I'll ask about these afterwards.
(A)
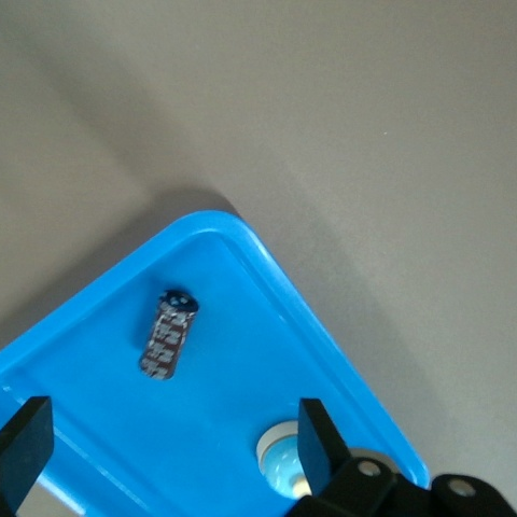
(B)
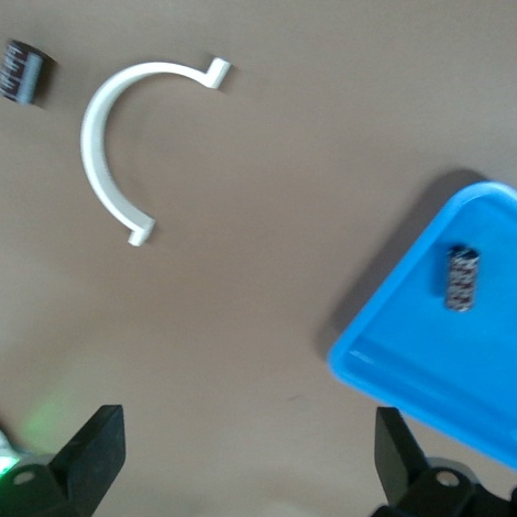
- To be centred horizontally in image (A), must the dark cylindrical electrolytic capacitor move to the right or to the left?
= right
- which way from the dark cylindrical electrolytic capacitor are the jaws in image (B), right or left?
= left
